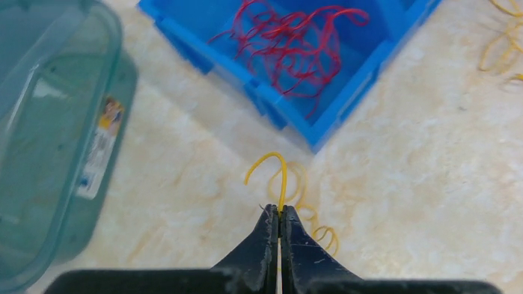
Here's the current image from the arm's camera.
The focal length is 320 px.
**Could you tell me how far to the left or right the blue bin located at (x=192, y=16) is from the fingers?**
Left 10.8cm

